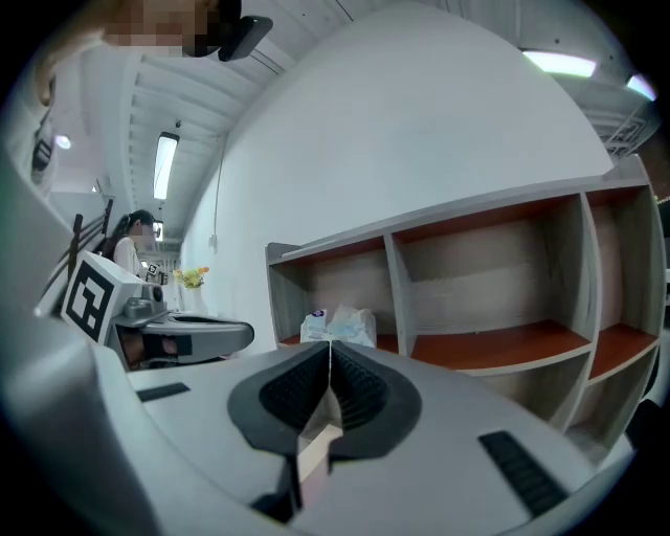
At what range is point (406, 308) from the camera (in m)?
0.237

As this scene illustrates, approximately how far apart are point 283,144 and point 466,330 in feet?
2.984

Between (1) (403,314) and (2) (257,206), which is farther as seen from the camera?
(2) (257,206)

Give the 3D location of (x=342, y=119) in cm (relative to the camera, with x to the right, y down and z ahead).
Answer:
(2.5, -48.4, 41.6)

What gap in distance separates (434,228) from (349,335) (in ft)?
0.772

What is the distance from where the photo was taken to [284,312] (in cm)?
40.2

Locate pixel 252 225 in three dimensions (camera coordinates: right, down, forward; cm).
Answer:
(-40.4, -19.4, 71.1)

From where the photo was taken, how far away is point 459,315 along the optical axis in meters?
0.264

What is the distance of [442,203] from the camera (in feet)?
0.921

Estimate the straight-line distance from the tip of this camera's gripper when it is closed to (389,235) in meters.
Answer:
0.174

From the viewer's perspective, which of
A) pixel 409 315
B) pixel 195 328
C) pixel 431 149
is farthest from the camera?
pixel 431 149

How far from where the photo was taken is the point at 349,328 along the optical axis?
292mm

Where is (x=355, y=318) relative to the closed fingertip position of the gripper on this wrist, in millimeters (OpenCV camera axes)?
(48, 56, 204)

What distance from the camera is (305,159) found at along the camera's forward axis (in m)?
0.510

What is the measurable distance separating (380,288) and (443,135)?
397 mm

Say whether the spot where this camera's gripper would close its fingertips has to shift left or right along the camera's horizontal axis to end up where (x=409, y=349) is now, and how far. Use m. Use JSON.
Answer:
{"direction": "right", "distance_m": 0.130}

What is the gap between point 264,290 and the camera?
64.6 centimetres

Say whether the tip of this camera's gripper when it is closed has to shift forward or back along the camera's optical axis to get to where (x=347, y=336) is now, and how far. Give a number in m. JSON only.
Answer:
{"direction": "forward", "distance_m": 0.168}

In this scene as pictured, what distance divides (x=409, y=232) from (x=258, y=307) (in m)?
0.703

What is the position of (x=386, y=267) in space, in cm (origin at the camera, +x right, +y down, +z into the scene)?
(11.8, 0.5, 35.3)

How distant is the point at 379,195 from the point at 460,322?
33.8 cm

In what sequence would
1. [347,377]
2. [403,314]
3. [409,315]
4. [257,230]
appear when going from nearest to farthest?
1. [347,377]
2. [403,314]
3. [409,315]
4. [257,230]

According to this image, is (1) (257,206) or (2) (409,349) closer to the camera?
(2) (409,349)

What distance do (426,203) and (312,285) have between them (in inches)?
14.71

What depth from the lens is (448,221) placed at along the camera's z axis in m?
0.187

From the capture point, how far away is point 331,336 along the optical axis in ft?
0.910
